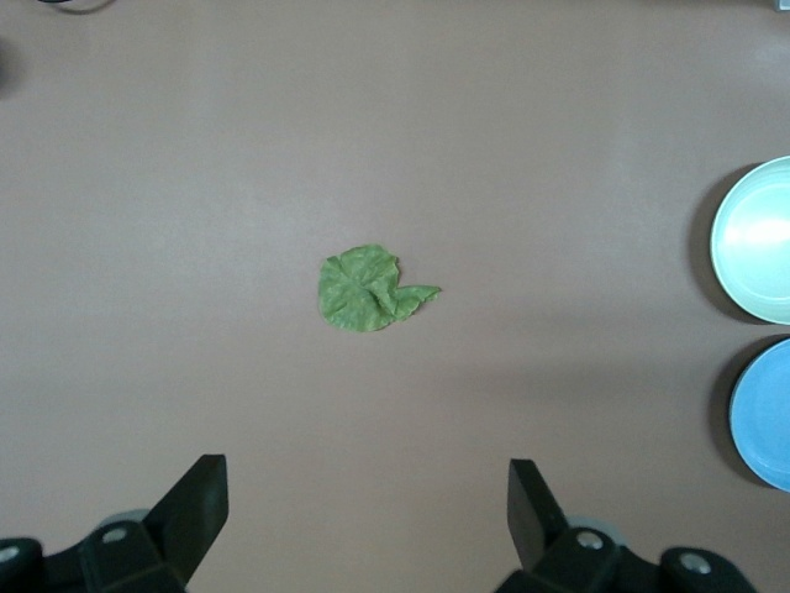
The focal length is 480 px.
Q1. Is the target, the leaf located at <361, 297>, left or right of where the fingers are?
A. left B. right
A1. A. left

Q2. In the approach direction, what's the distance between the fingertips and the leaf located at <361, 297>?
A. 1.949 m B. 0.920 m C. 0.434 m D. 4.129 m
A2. C. 0.434 m

